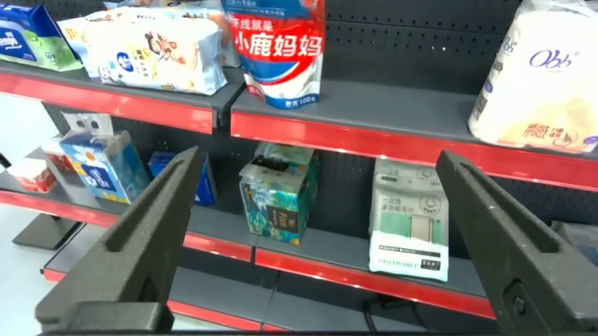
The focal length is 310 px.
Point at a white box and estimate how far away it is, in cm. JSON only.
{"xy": [409, 229], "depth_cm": 70.3}
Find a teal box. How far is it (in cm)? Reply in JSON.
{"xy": [276, 190], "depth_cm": 63.4}
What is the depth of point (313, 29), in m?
0.418
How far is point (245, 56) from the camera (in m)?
0.461
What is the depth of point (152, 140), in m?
0.904
